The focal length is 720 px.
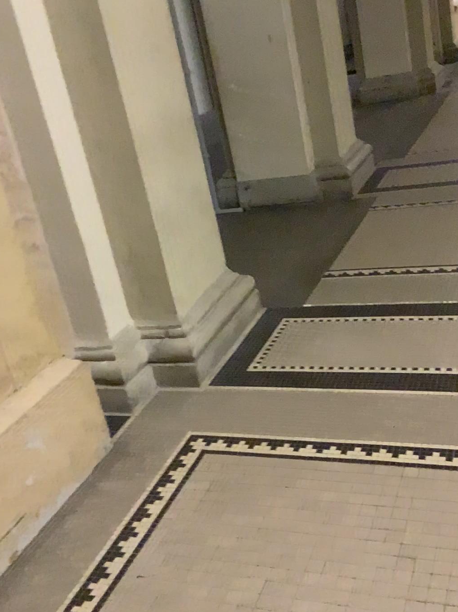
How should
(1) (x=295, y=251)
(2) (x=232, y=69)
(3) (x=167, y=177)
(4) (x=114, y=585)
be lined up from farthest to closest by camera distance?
(2) (x=232, y=69), (1) (x=295, y=251), (3) (x=167, y=177), (4) (x=114, y=585)

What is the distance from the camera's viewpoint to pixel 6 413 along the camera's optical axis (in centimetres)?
213

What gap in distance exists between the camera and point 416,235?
158 inches

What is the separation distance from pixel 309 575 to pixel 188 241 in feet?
5.16

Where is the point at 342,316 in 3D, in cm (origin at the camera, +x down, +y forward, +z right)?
(4, 321, 51)

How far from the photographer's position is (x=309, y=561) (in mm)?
1877

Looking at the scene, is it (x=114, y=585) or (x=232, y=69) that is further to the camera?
(x=232, y=69)

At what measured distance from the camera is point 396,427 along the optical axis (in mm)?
2349

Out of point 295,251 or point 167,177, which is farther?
point 295,251

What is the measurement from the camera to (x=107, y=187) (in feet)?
9.03

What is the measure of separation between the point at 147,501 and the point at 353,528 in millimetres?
656

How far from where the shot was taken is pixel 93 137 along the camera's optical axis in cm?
266

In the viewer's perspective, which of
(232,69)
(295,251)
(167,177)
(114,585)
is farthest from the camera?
(232,69)

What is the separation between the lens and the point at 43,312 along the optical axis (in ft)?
7.80

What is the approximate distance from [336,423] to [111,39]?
5.11ft

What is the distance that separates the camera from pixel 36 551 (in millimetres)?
2154

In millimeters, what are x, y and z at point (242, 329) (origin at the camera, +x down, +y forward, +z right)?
(103, 3209, 59)

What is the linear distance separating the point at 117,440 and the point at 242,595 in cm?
94

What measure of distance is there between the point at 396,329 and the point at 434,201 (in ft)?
6.11

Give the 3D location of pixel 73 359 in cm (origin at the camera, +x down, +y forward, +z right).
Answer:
(21, 281, -60)

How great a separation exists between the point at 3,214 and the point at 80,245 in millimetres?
575

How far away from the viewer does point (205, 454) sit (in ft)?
8.01
